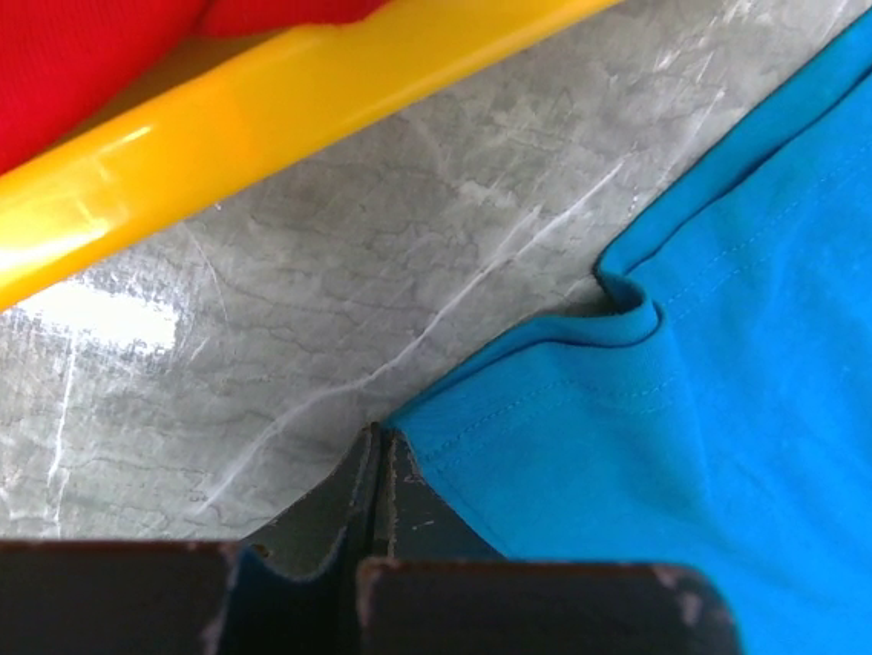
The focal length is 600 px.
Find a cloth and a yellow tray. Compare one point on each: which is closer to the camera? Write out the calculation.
Cloth: pixel (711, 427), depth ≈ 17.0 cm
Yellow tray: pixel (221, 129), depth ≈ 6.4 cm
Depths: 6.4 < 17.0
Closer: yellow tray
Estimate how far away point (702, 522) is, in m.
0.18
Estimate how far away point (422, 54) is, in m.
0.06
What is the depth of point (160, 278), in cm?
12.8
